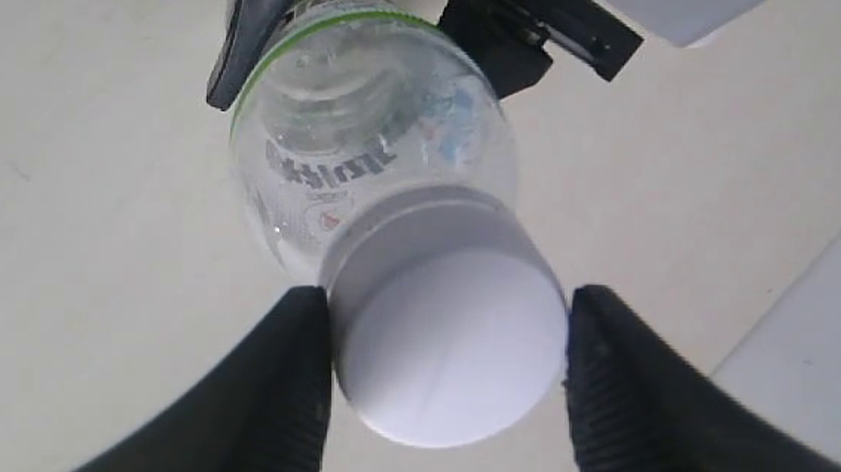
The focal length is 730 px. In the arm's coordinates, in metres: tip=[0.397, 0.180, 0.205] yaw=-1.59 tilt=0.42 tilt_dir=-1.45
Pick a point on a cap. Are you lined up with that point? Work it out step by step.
Cap: at (445, 352)
Going straight down, the gripper lands at: (451, 343)
Error right in the picture ≈ -0.006 m
Error up in the picture ≈ 0.006 m
Picture right, in the arm's axes = (cos(yaw), sin(yaw)) = (cos(-1.59), sin(-1.59)) = (-0.019, -1.000)
Picture up, in the arm's axes = (-sin(yaw), cos(yaw)) = (1.000, -0.019)
Move = error right × picture right + error up × picture up = -0.006 × (-0.019, -1.000) + 0.006 × (1.000, -0.019) = (0.006, 0.006) m
Target = tip + move = (0.397, 0.180) + (0.006, 0.006) = (0.403, 0.186) m
Length of the move = √(0.006² + 0.006²) = 0.008 m
Lined up (within 0.02 m)? 0.008 < 0.02, so yes
